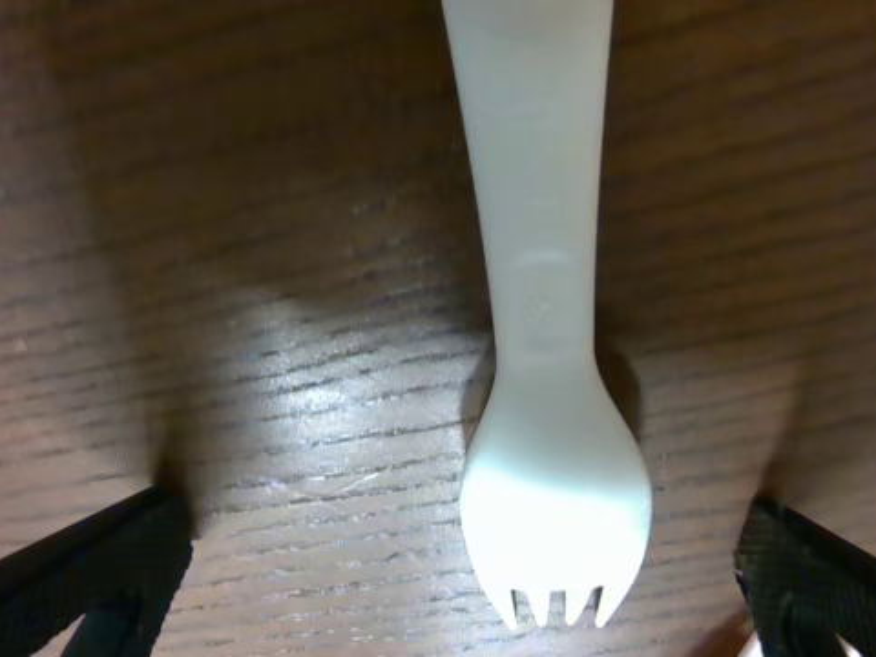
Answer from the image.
Q: Estimate depth: the white fork seen at 557,490.
Options: 0.08 m | 0.19 m | 0.05 m | 0.12 m
A: 0.08 m
Q: Distance and direction, both horizontal and vertical, from the gripper's aim to the white fork seen at 557,490 in m? A rough figure will do.
A: 0.01 m to the right, then 0.02 m up
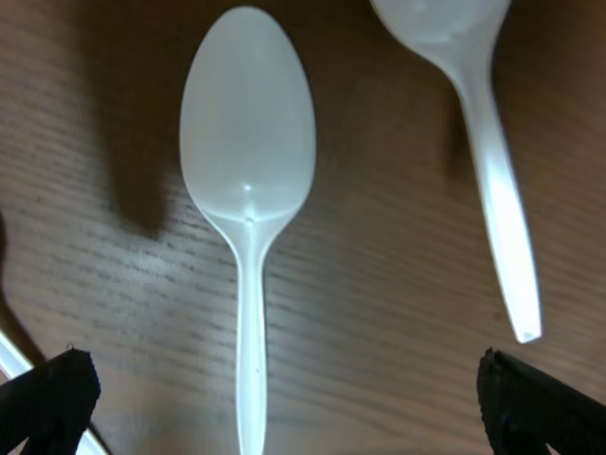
Q: Estimate depth: the white handle seen at 508,231.
Options: 0.27 m | 0.13 m
A: 0.13 m
Q: Distance and direction, both horizontal and vertical, from the gripper's aim to the white handle seen at 508,231?
Options: 0.08 m to the left, then 0.01 m up | 0.08 m to the right, then 0.01 m up
A: 0.08 m to the right, then 0.01 m up
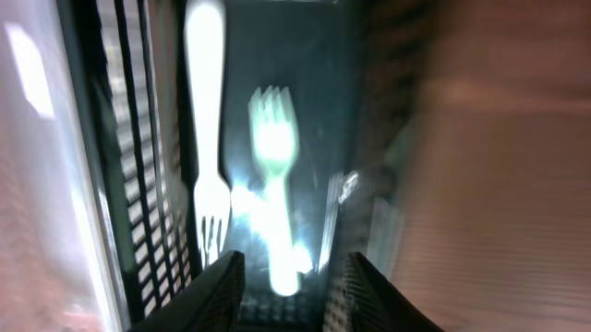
Q: Estimate depth: the fork seen at 273,125.
Options: 0.11 m | 0.06 m | 0.19 m
A: 0.19 m
